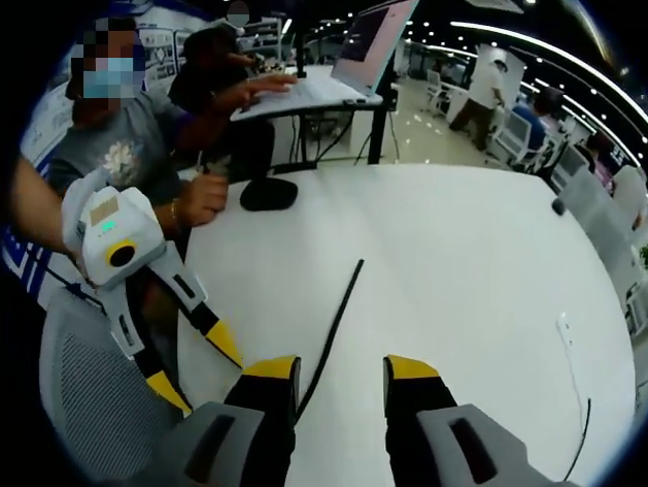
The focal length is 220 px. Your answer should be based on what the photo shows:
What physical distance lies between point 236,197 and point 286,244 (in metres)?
0.16

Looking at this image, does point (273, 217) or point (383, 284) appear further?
point (273, 217)

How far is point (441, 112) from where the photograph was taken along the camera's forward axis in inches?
119.38

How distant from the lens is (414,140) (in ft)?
7.56

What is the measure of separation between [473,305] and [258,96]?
570 millimetres

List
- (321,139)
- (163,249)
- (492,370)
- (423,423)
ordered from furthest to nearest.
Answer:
(321,139) > (492,370) > (163,249) > (423,423)

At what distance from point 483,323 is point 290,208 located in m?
0.35

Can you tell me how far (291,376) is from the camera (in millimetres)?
83

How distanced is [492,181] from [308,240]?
0.55 metres

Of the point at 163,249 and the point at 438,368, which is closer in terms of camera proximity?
the point at 163,249

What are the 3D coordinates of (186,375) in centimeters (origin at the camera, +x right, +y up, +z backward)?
(-16.6, -15.4, -18.6)

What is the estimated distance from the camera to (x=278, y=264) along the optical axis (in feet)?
0.95

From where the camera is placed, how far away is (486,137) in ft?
7.20

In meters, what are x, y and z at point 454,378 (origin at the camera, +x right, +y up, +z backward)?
(0.152, -0.157, -0.185)

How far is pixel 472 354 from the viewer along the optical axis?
0.658 feet

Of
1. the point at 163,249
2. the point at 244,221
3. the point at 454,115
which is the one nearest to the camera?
the point at 163,249

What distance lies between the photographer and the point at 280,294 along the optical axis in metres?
0.26

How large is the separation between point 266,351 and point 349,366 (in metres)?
0.09

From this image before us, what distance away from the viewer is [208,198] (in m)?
0.32

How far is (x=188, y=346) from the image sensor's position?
210 millimetres

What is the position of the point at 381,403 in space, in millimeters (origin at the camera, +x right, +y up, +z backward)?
(59, -167, -176)

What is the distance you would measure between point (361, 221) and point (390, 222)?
0.164ft

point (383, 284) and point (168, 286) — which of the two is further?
point (383, 284)
